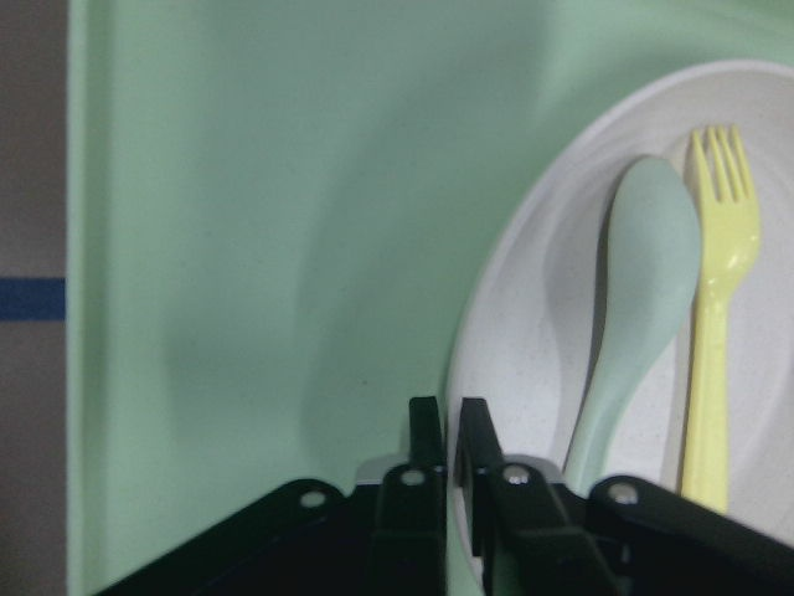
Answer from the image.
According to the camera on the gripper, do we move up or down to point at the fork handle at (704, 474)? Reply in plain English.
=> Down.
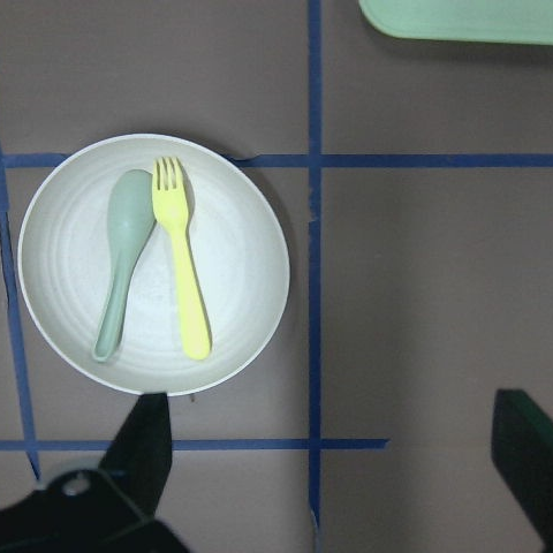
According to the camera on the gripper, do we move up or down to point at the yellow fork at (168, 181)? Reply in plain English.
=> Up.
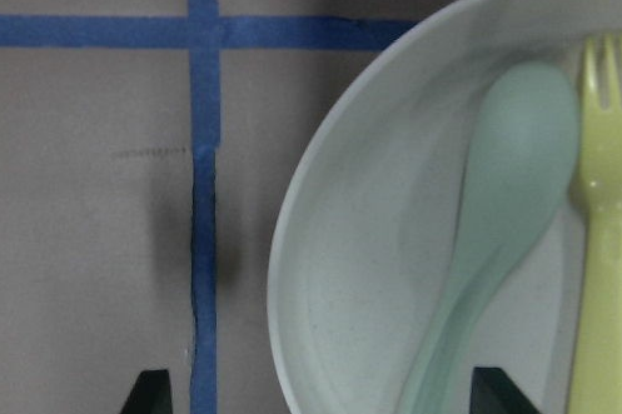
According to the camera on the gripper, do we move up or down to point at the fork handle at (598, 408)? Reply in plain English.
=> Down.
